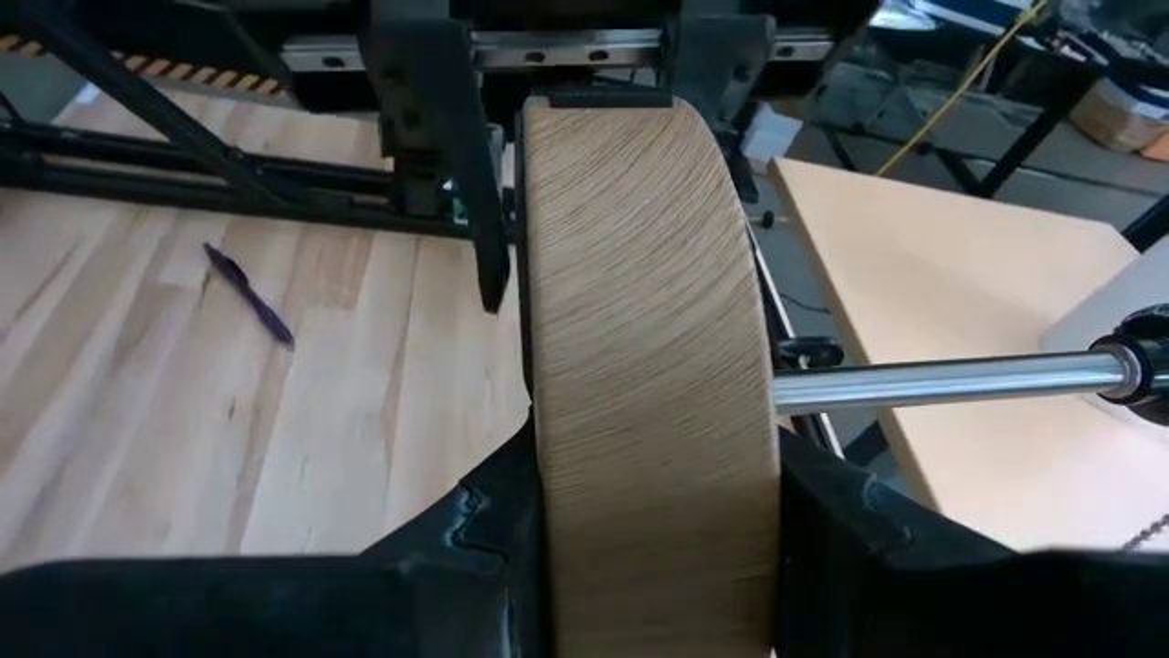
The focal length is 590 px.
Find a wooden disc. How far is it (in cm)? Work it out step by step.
Location: (651, 371)
Edge pixels: (533, 386), (768, 368)
Size in pixels = sqrt((768 - 533)^2 + (386 - 368)^2) = 236 px
Physical size: about 3.2 cm
Distance from the camera = focal length * physical size / size in pixels = 590 * 3.2 / 236 = 8.0 cm
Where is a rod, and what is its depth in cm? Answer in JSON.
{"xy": [932, 382], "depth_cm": 14.9}
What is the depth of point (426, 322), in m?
0.536
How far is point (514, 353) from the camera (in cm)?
53.7
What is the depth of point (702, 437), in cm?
7.8
